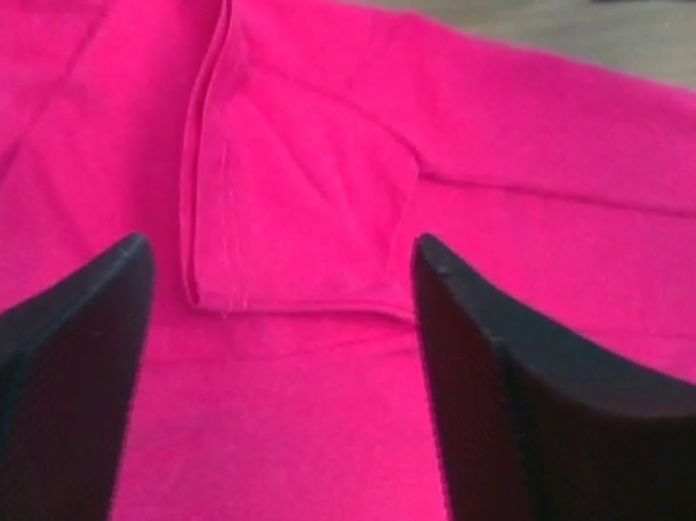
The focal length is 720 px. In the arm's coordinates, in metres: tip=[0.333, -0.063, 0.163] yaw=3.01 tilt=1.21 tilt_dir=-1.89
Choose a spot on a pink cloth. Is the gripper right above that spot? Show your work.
Pink cloth: at (32, 80)
Going straight down, the gripper lands at: (120, 308)
Error right in the picture ≈ -0.042 m
Error up in the picture ≈ 0.085 m
Picture right, in the arm's axes = (cos(yaw), sin(yaw)) = (cos(3.01), sin(3.01)) = (-0.991, 0.131)
Picture up, in the arm's axes = (-sin(yaw), cos(yaw)) = (-0.131, -0.991)
Move = error right × picture right + error up × picture up = -0.042 × (-0.991, 0.131) + 0.085 × (-0.131, -0.991) = (0.030, -0.090) m
Goal = tip + move = (0.333, -0.063) + (0.030, -0.090) = (0.363, -0.153) m
Distance to move = √(0.030² + (-0.090)²) = 0.095 m
Lined up (within 0.02 m)? 0.095 ≥ 0.02, so no
